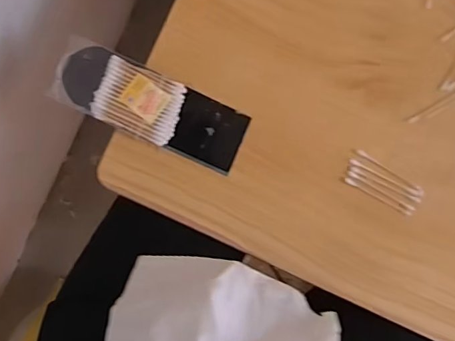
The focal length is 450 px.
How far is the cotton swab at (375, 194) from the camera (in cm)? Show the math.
Endpoints: (344, 181), (413, 212)
Actual size ≈ 7.1 cm
Size in the image = √((413 - 344)² + (212 - 181)²) = 76 px
Distance = focal length · actual size / size in the image = 450 · 7.1 / 76 = 42.0 cm
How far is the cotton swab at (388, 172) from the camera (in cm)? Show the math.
Endpoints: (355, 150), (417, 190)
Actual size ≈ 6.9 cm
Size in the image = √((417 - 355)² + (190 - 150)²) = 74 px
Distance = focal length · actual size / size in the image = 450 · 6.9 / 74 = 42.0 cm
